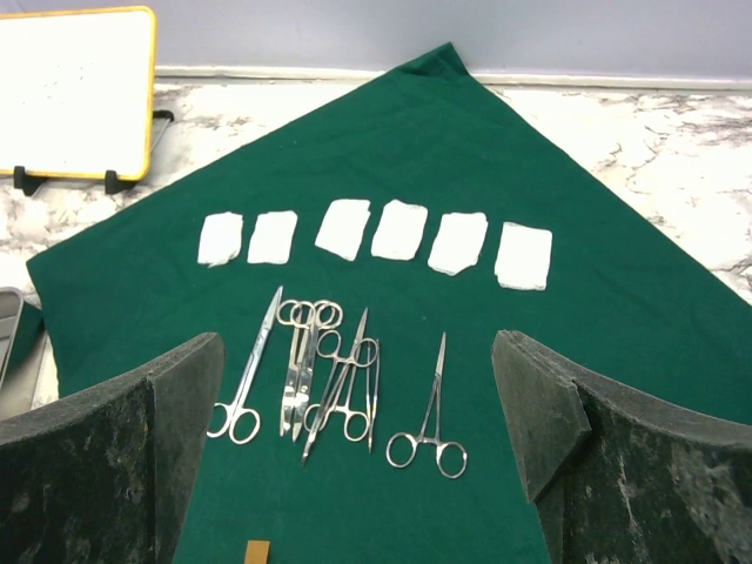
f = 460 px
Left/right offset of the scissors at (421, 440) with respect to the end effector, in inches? right by 1.7 inches
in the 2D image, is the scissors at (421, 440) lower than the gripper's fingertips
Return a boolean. true
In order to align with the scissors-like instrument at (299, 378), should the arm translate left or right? left
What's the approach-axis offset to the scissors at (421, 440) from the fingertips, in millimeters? 64 millimeters
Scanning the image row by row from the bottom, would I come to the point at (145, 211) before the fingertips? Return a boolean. false
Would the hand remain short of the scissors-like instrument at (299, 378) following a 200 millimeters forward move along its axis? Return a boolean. false
